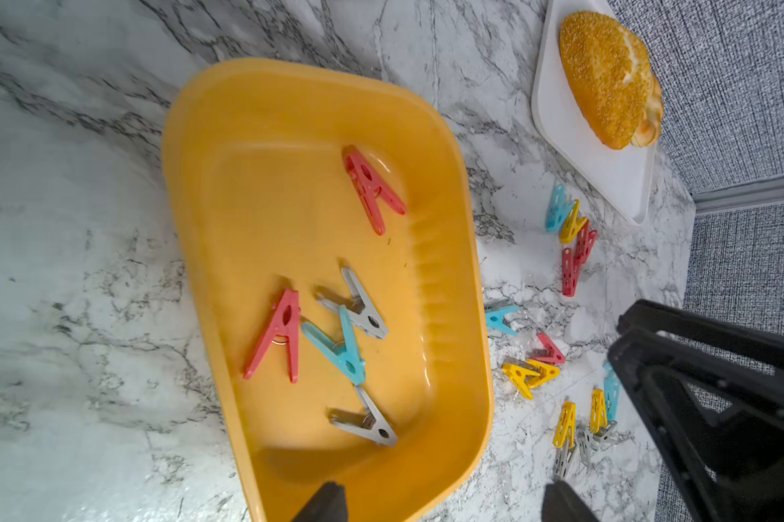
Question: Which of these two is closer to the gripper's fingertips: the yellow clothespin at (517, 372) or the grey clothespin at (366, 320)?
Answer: grey clothespin

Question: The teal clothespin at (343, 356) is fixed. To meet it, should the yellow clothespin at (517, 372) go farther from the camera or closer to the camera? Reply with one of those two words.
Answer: closer

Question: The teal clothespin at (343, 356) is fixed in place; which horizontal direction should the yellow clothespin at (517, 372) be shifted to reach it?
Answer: left

